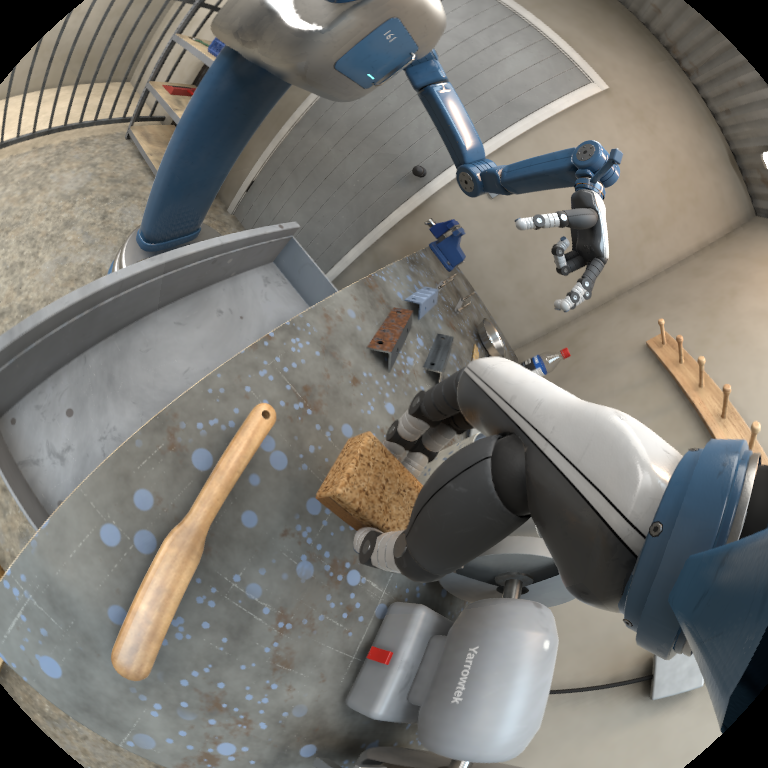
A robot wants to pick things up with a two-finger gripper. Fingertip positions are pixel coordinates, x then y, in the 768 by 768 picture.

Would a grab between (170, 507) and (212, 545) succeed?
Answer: Yes

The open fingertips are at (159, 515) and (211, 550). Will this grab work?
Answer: Yes

